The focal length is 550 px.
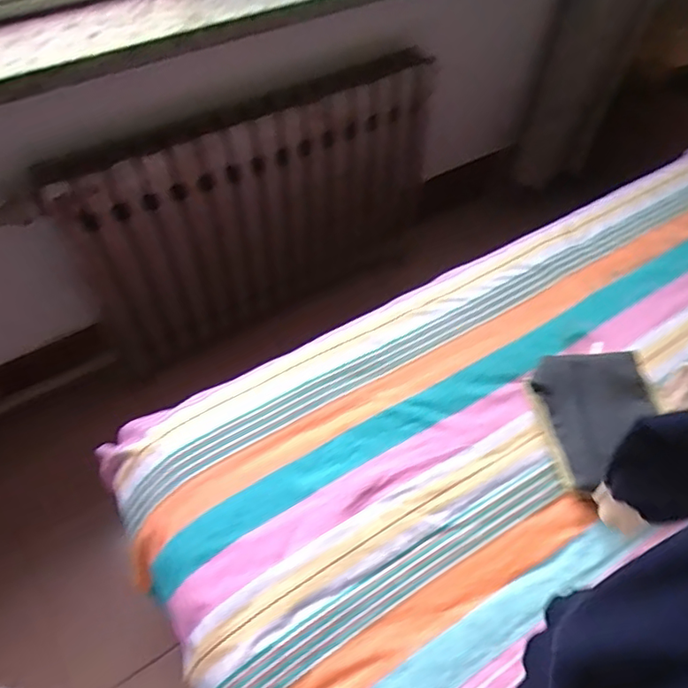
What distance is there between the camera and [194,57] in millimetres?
1099

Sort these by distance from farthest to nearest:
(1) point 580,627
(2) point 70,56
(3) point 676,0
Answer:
1. (3) point 676,0
2. (2) point 70,56
3. (1) point 580,627

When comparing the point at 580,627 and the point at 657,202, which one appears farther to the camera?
the point at 657,202

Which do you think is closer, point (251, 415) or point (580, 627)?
point (580, 627)

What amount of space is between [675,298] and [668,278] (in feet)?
0.188

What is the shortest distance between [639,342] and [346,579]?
708 millimetres

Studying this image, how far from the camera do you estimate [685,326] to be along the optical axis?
1.084m

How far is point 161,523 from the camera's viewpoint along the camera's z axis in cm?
85.8

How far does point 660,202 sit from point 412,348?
770 millimetres

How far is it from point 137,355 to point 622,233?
1199 millimetres

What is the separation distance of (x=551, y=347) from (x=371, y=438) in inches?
15.76

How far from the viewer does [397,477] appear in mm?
872

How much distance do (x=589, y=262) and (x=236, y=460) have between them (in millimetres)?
831

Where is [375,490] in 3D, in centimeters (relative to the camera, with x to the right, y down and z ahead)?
(4.9, 22.6, 85.5)

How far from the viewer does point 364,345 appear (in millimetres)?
1022

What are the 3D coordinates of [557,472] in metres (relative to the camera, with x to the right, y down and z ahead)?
(0.345, 0.208, 0.895)

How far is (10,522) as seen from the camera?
1.269m

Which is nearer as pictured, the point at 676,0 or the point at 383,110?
the point at 383,110

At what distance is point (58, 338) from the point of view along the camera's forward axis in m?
1.402

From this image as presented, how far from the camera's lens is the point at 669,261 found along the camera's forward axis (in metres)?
1.185

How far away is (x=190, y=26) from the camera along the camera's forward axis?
1119 millimetres

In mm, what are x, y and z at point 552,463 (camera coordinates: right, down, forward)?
(340, 196, 903)

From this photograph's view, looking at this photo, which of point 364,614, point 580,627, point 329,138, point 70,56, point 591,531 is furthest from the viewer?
point 329,138
